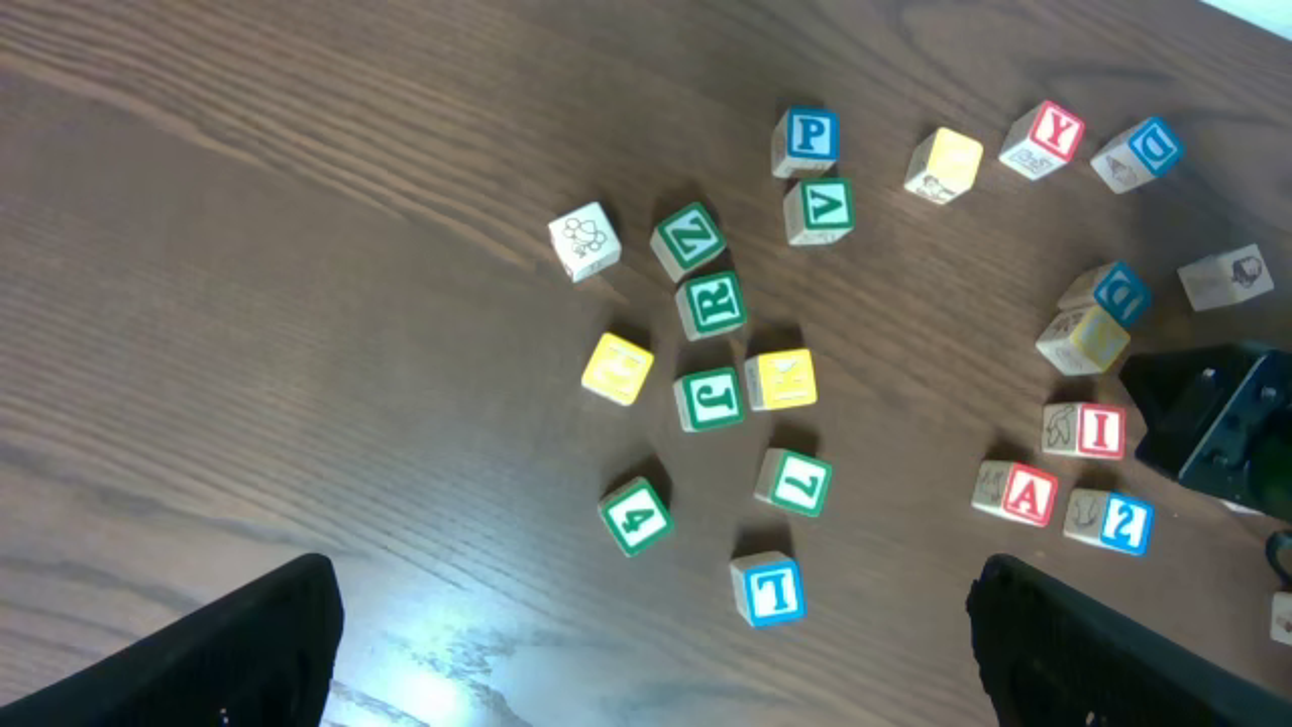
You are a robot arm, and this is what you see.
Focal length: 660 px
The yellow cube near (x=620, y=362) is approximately 1.2 inches in width.
